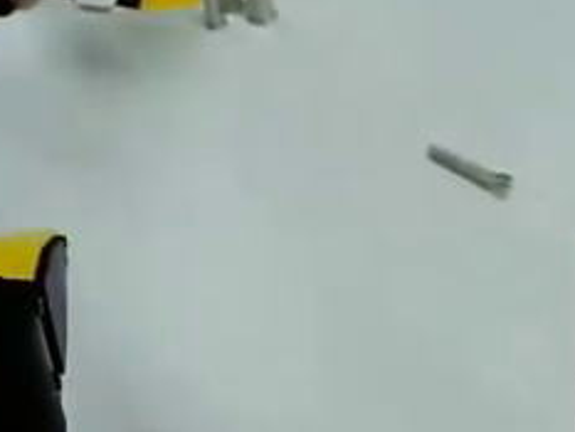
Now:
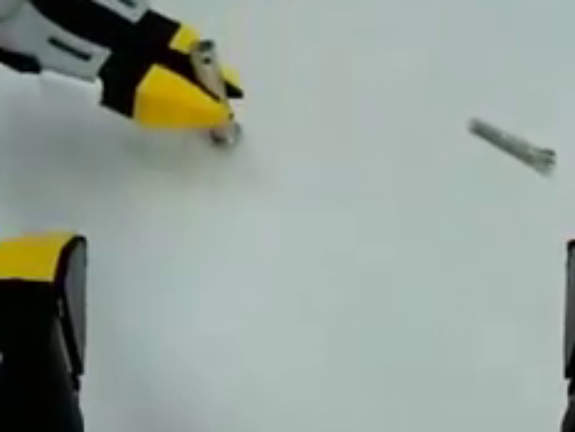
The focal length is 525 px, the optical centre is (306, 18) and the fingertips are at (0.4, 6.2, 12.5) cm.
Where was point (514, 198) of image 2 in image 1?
[473, 224]
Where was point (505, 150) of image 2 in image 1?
[462, 176]
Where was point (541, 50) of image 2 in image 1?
[506, 75]
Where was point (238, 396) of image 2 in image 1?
[209, 409]
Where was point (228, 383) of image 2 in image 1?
[199, 397]
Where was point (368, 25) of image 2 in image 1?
[334, 56]
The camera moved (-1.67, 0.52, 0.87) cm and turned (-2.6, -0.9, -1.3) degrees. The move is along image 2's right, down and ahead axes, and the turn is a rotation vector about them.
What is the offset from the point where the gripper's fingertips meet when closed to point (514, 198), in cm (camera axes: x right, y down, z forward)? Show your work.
Match in image 1: (473, 224)
Lens distortion: too large to triangulate
Estimated depth ≈ 22.9 cm
Right of the camera ≈ 10.0 cm
Down from the camera ≈ 8.7 cm
Offset = (right, down, depth) - fingertips = (10.0, 8.7, 22.9) - (0.4, 6.2, 12.5) = (9.6, 2.5, 10.4) cm
Would closing now pinch that exact spot? no
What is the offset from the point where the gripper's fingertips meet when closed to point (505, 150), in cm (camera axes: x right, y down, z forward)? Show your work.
Match in image 1: (462, 176)
Lens distortion: too large to triangulate
Estimated depth ≈ 25.6 cm
Right of the camera ≈ 10.4 cm
Down from the camera ≈ 6.9 cm
Offset = (right, down, depth) - fingertips = (10.4, 6.9, 25.6) - (0.4, 6.2, 12.5) = (10.0, 0.7, 13.1) cm
Would closing now pinch that exact spot? no
